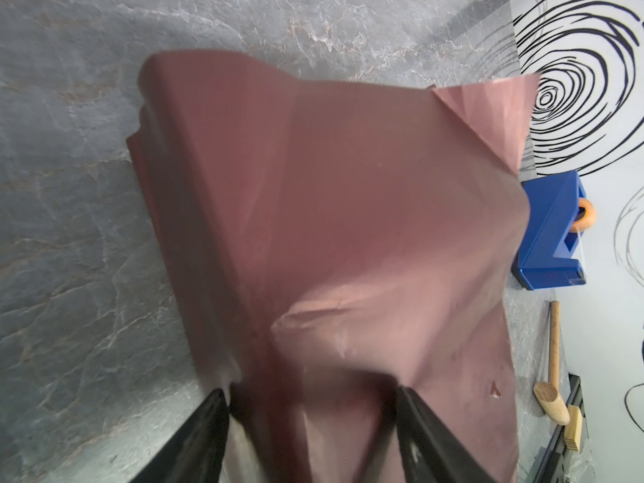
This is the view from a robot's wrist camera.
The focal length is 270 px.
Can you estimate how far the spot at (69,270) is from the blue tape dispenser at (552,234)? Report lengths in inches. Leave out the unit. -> 19.5
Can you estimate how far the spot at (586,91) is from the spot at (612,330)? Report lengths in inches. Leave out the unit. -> 16.2
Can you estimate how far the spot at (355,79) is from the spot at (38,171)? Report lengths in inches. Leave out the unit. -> 8.0
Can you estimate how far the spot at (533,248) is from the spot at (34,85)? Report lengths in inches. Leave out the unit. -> 19.6
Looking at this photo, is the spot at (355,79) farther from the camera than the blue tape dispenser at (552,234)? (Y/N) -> N
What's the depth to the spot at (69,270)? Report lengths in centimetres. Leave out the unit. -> 10.0
